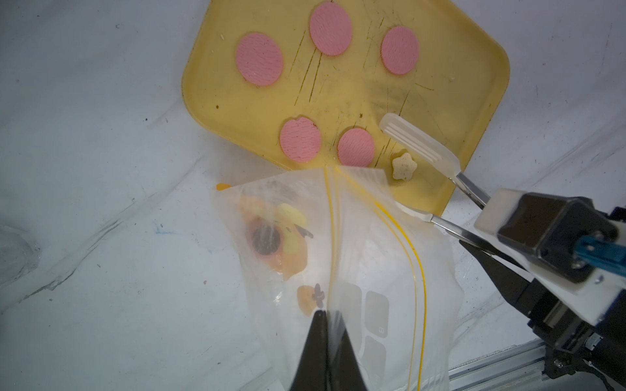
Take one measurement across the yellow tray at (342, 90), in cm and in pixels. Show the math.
Real size ≈ 31.9 cm
Endpoints: (198, 33), (489, 121)
Size in the image = √((489 - 198)² + (121 - 33)²) = 304 px
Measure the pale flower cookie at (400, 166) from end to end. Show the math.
Real size ≈ 3.0 cm
Endpoints: (392, 167), (417, 166)
Size in the image = √((417 - 392)² + (167 - 166)²) = 25 px
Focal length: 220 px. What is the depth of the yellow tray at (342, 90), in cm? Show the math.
Depth = focal length · real size / size in the image = 220 · 31.9 / 304 = 23.1 cm
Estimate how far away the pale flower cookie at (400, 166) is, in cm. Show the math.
Depth = focal length · real size / size in the image = 220 · 3.0 / 25 = 26.4 cm
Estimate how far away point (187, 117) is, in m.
0.205
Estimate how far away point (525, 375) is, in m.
0.389
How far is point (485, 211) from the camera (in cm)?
14.1
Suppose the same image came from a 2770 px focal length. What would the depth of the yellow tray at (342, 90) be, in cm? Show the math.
Depth = focal length · real size / size in the image = 2770 · 31.9 / 304 = 290.7 cm
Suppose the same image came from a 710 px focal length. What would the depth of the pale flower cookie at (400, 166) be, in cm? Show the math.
Depth = focal length · real size / size in the image = 710 · 3.0 / 25 = 85.2 cm
